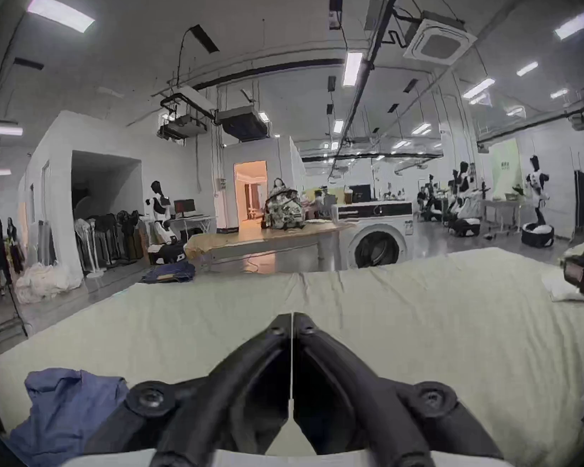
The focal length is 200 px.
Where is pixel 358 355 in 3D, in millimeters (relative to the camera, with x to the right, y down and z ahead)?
(143, 263, 372)

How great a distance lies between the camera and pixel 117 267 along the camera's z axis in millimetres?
3103

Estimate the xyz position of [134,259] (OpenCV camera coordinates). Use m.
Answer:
(-3.508, 0.624, 3.618)

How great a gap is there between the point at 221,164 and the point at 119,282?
498.9cm

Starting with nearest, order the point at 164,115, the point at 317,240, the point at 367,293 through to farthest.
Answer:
the point at 367,293 → the point at 317,240 → the point at 164,115

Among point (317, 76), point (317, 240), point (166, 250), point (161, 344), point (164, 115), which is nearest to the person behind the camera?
point (161, 344)

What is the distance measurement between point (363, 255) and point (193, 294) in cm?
121.1

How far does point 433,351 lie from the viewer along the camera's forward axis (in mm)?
320

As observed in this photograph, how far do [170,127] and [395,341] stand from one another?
6.402m

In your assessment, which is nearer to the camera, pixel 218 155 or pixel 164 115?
pixel 164 115

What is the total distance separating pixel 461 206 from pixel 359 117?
6.338m

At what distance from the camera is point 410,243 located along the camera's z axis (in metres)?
1.369

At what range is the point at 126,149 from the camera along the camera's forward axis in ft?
10.953

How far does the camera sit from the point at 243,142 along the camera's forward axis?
628.2 centimetres

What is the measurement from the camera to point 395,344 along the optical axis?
0.380 meters

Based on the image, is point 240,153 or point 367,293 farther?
point 240,153

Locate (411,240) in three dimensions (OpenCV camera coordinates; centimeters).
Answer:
(90.4, 6.0, 136.2)

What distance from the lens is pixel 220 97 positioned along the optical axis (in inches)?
213.50

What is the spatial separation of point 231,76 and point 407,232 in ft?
14.119

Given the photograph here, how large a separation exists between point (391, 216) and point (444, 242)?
2986 millimetres

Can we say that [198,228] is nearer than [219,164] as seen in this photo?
Yes

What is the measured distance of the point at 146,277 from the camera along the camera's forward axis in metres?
0.806

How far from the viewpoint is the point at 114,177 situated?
13.071ft
